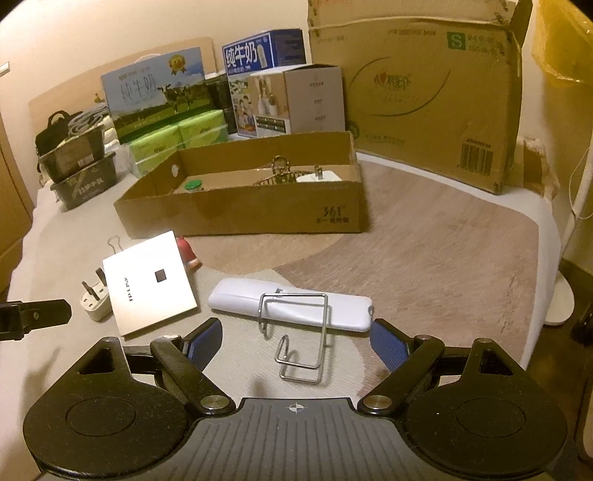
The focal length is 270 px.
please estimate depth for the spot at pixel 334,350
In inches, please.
8.1 in
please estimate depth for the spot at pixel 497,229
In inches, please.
11.3 in
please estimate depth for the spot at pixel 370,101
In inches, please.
17.3 in
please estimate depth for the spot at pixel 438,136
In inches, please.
15.0 in
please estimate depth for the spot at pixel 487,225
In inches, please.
11.7 in
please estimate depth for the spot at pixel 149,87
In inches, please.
20.6 in
